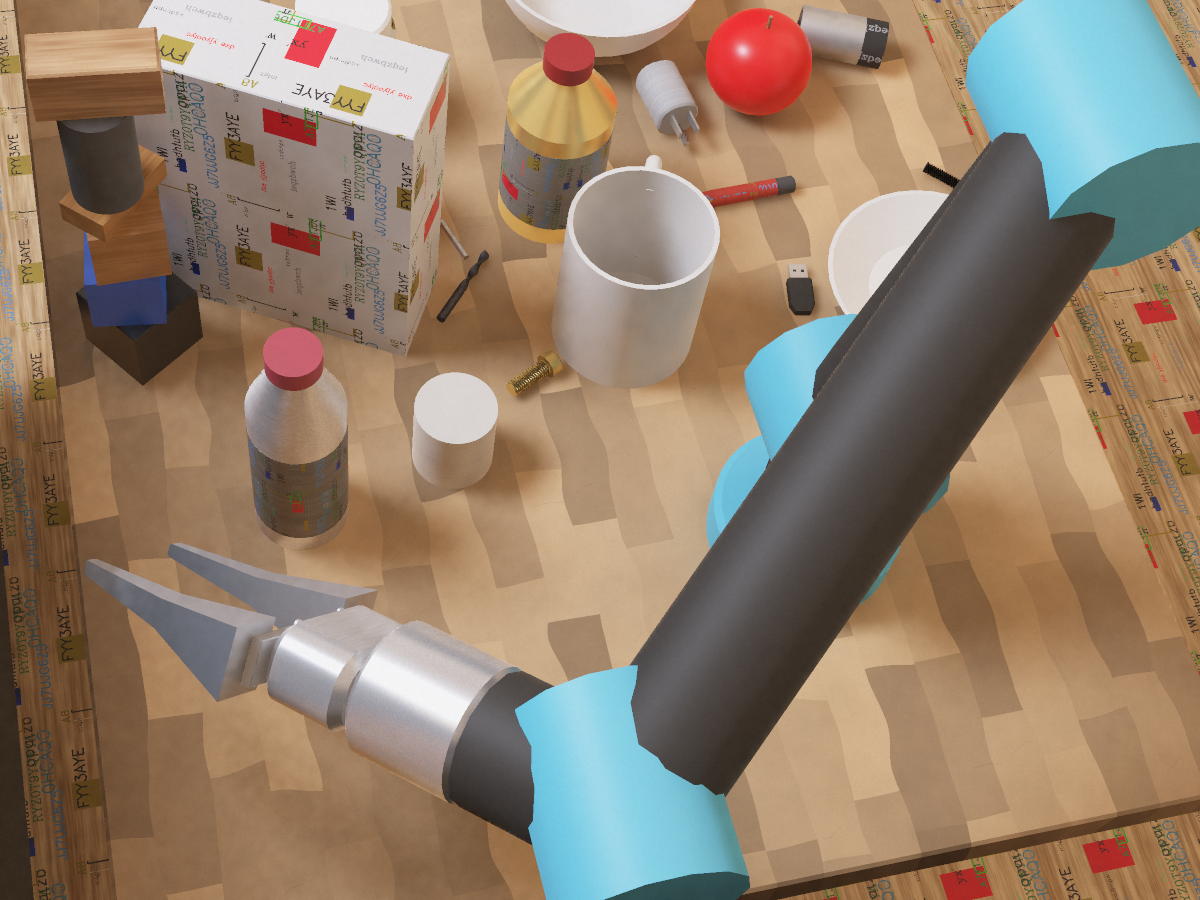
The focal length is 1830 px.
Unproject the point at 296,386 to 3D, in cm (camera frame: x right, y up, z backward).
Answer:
(-15.3, 3.2, -92.5)

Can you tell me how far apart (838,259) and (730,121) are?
14.1 centimetres

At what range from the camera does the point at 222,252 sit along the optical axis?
1.084 metres

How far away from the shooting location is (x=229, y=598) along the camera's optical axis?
1033 millimetres

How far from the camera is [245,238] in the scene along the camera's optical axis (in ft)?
3.496

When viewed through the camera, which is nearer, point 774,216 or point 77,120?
point 77,120

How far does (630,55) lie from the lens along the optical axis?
4.177 ft

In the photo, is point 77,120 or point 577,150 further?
point 577,150

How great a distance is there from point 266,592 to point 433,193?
0.274m

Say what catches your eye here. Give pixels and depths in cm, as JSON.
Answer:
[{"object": "mug", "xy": [634, 247], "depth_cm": 115.1}]

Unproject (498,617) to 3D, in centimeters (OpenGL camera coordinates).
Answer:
(-5.8, -9.6, -104.6)

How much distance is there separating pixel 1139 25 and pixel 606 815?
399mm

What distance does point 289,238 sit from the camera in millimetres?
1054

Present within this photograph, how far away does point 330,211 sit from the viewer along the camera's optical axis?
1022mm

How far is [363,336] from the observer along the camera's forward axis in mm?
1120

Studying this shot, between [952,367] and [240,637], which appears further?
[240,637]

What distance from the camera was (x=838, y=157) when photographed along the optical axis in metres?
1.247

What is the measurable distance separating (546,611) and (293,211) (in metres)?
0.268
